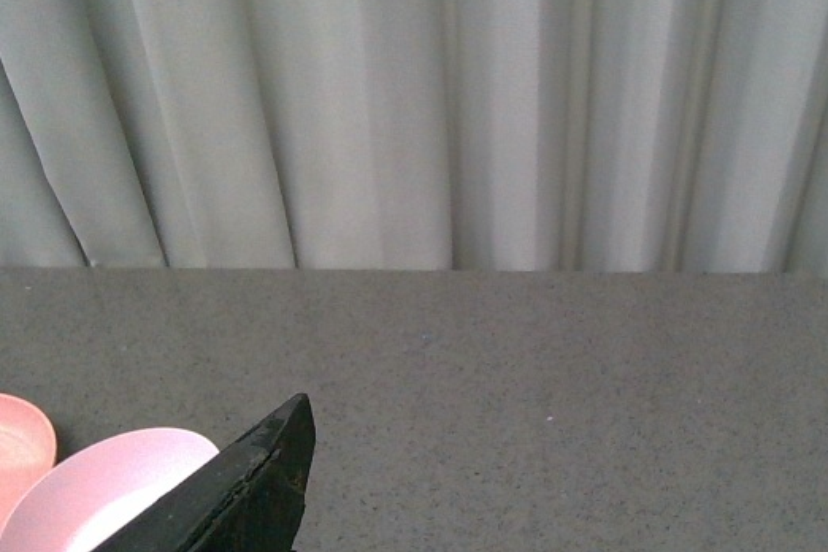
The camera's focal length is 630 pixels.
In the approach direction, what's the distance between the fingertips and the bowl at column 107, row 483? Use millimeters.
213 mm

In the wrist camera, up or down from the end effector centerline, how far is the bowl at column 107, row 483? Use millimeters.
264 mm down

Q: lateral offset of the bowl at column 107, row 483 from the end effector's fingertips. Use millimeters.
277 mm to the left

